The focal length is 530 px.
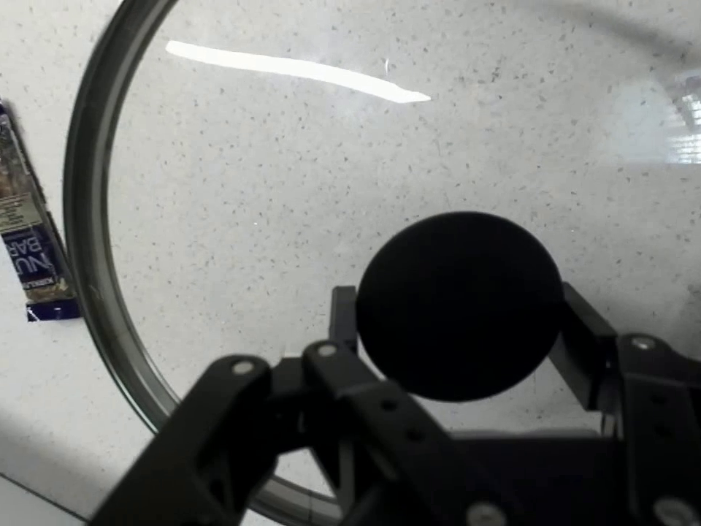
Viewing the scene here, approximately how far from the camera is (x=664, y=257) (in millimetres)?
289

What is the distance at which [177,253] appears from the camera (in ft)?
1.243

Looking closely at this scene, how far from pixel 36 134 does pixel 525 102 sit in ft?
1.084

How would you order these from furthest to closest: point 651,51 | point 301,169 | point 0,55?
point 0,55 → point 301,169 → point 651,51

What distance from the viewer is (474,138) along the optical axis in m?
0.297

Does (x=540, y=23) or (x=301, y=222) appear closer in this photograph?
(x=540, y=23)

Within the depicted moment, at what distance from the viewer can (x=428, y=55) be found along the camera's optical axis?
0.949ft

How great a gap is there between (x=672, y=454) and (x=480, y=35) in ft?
0.818

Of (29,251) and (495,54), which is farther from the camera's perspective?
(29,251)

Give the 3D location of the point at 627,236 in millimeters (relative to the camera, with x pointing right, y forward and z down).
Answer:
(152, 291, -15)

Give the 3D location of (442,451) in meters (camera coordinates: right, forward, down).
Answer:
(0.014, 0.082, 0.029)

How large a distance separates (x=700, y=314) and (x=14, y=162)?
45.0 centimetres

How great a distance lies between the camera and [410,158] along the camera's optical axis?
31.0 centimetres

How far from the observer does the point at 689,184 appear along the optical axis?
275mm

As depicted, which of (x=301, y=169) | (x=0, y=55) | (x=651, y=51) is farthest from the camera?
(x=0, y=55)

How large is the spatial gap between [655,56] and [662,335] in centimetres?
15.2

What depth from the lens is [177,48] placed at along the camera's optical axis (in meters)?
0.329

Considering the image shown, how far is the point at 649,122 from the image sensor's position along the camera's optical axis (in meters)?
0.270

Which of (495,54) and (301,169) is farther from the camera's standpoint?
(301,169)

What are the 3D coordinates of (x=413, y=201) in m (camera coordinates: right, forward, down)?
(0.038, 0.318, -0.037)

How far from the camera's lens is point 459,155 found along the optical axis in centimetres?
30.2

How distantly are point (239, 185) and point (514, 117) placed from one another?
0.174 metres

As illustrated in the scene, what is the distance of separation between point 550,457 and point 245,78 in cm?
29.2
